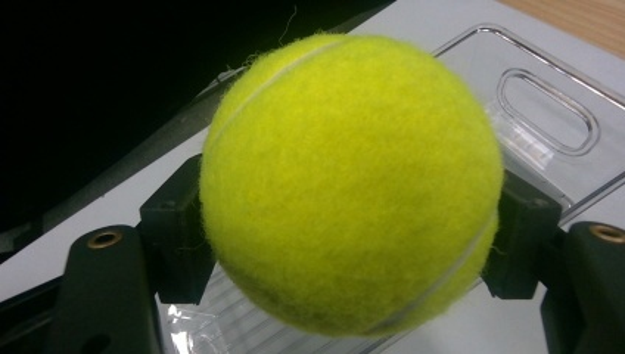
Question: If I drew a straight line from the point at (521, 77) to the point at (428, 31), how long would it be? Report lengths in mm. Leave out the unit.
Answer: 134

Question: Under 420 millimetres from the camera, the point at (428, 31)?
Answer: yep

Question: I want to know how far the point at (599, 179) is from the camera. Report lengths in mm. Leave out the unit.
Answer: 187

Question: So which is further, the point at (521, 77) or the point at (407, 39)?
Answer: point at (407, 39)

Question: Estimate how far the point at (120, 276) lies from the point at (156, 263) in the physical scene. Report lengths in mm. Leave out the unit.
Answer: 15

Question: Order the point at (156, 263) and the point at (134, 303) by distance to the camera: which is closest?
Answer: point at (134, 303)

